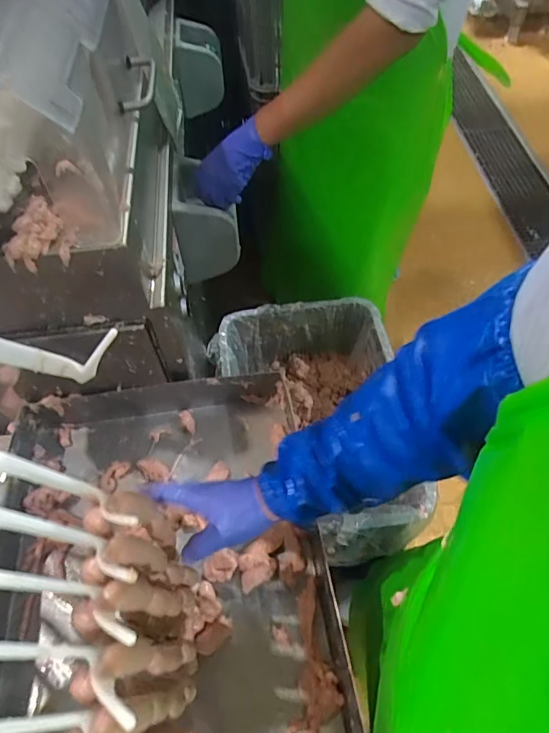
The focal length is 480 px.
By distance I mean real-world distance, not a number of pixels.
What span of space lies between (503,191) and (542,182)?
20.2 cm

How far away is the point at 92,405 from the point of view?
750mm

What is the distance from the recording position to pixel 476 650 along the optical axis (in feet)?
0.76

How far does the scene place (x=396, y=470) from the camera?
435mm

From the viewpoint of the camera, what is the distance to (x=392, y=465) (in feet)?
1.42

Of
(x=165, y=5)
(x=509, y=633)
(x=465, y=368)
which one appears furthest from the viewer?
(x=165, y=5)

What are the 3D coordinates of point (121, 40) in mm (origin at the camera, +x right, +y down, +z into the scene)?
(-217, -463, 687)

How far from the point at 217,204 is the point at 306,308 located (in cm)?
39.6

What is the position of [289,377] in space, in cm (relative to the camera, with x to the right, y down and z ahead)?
(3.8, 2.7, 120.3)

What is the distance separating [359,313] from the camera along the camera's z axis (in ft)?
3.77

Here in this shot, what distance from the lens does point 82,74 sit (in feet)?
1.65

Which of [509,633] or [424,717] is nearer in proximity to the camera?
[509,633]

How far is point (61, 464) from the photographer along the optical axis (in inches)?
29.63

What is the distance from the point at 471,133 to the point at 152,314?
2.46 metres

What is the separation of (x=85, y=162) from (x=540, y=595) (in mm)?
487

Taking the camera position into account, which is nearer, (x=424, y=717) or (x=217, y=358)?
(x=424, y=717)

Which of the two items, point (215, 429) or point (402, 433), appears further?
point (215, 429)

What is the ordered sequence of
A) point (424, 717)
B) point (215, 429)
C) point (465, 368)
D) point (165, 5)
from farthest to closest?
point (165, 5) → point (215, 429) → point (465, 368) → point (424, 717)

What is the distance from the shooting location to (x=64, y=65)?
47.4 cm

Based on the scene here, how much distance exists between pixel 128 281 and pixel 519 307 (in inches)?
17.13

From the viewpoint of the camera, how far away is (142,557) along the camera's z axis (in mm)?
402

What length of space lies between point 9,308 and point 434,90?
0.81 m

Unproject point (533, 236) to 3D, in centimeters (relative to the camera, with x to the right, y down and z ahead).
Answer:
(107.1, -53.7, 199.4)
